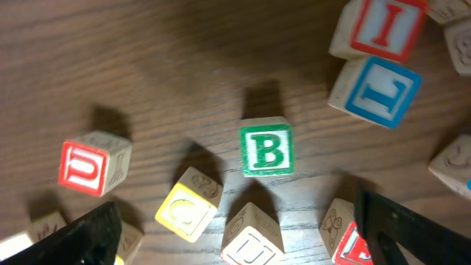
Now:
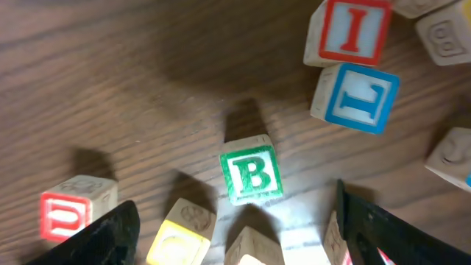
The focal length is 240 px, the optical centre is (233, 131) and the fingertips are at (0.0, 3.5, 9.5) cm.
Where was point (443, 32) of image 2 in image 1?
[469, 40]
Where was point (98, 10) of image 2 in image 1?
out of view
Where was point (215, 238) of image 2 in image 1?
[220, 208]
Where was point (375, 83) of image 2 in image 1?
[398, 80]
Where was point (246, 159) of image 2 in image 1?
[264, 135]
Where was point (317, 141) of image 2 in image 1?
[330, 130]
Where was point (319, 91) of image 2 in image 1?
[340, 81]
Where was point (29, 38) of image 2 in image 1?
out of view
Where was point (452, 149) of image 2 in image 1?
[457, 154]
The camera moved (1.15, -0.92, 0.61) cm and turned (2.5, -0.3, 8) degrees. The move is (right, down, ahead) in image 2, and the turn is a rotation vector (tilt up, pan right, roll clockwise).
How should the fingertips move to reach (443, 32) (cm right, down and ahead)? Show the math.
In image 1: (469, 40)
Lens distortion: small
Corrected for the turn = (469, 40) rotated by (-2.5, 0.3, -8) degrees = (453, 20)
Shift in y = 20 - 32 = -12 px
Pixels from centre = 20 - 131 = -111 px
Depth = (focal length * move down - pixels from centre * move ahead) / shift = (240 * (-0.92) - (-111) * 0.61) / (-12) = (-220.8 - (-67.71)) / (-12) = -153.09 / (-12) = 12.8 cm
Right of the camera: about 11.4 cm
Down from the camera: about -5.4 cm
Offset = (right, down, depth) - fingertips = (11.4, -5.4, 12.8) - (0.0, 3.5, 9.5) = (11.4, -8.9, 3.3) cm
Between the fingers? no
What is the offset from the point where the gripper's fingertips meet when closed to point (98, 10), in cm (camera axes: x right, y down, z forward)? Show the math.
In image 1: out of view, so can't triangulate
Depth: about 15.2 cm
Right of the camera = (x - centre x) * depth / focal length = (98 - 233) * 15.2 / 240 = -8.6 cm
Down from the camera = (y - centre y) * depth / focal length = (10 - 131) * 15.2 / 240 = -7.7 cm
Offset = (right, down, depth) - fingertips = (-8.6, -7.7, 15.2) - (0.0, 3.5, 9.5) = (-8.6, -11.2, 5.7) cm
Between the fingers? no
